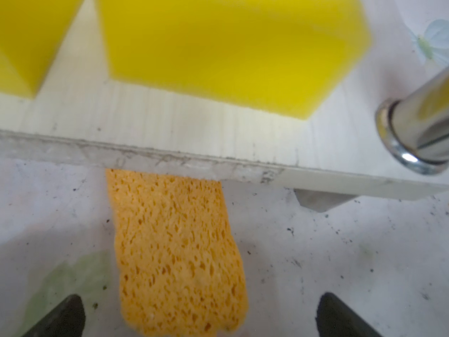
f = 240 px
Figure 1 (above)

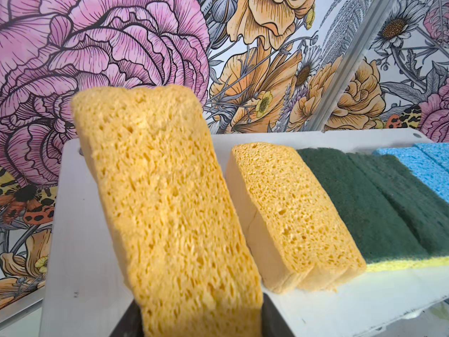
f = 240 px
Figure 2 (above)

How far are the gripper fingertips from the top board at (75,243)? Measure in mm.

104

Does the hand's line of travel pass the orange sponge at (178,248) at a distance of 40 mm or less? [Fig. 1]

yep

